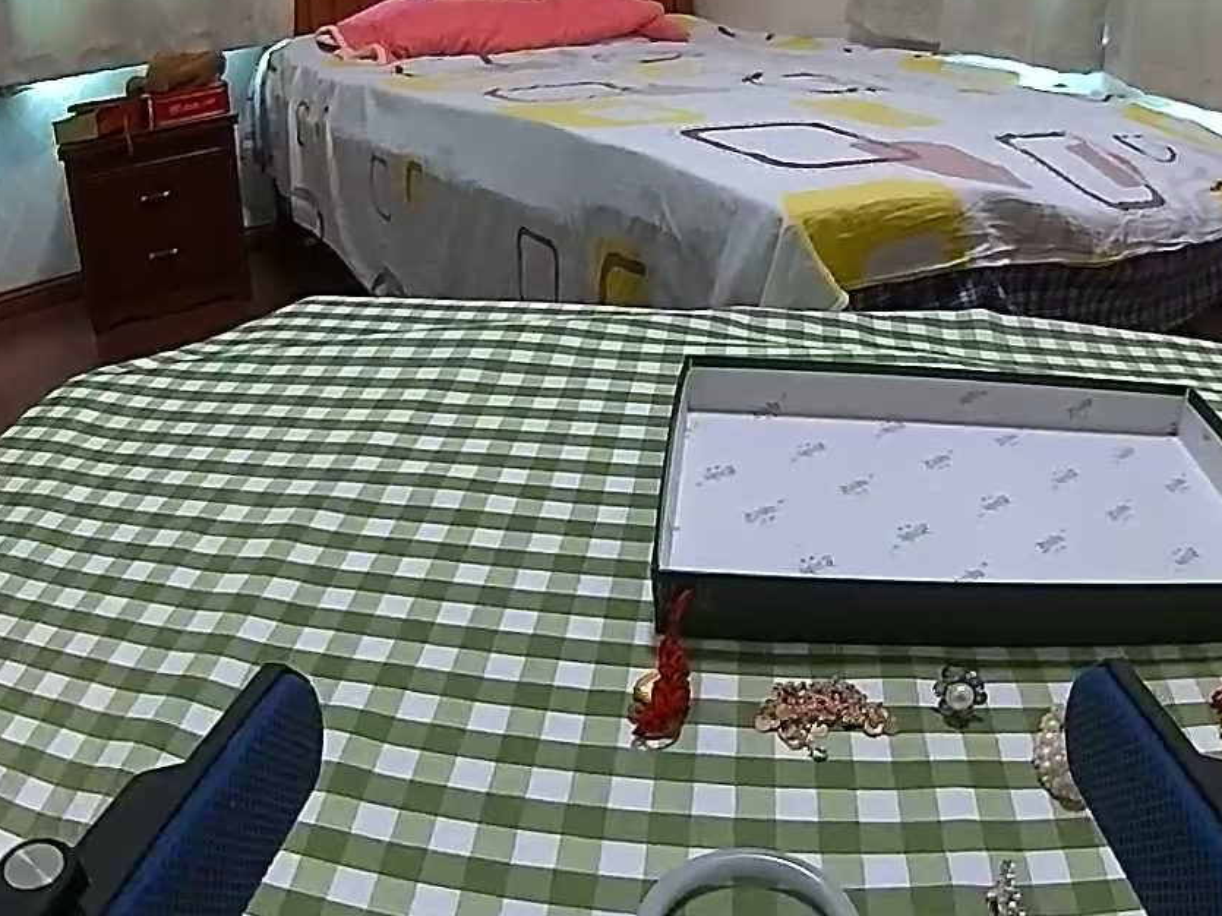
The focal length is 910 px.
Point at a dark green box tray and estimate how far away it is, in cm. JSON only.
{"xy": [990, 615], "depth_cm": 35.5}
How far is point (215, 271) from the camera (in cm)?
202.3
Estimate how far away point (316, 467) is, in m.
0.48
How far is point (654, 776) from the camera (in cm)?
30.3
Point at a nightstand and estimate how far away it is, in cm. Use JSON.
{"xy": [148, 209], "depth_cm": 184.6}
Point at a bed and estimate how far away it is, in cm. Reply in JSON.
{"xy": [770, 166], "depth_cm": 86.7}
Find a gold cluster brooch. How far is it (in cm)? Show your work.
Position in the image: (824, 714)
Endpoints: (755, 719), (889, 719)
Apparent span = 889 - 755 = 134 px
Physical span ≈ 5.1 cm
Distance from the camera = focal length * physical span / apparent span = 910 * 5.1 / 134 = 34.6 cm
